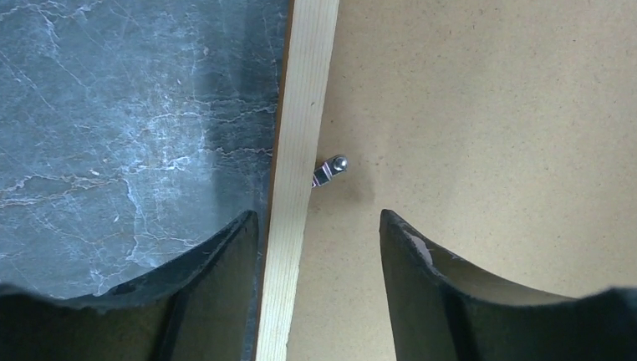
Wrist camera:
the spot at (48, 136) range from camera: 13.7 centimetres
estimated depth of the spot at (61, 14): 12.3 centimetres
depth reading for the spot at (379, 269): 18.3 centimetres
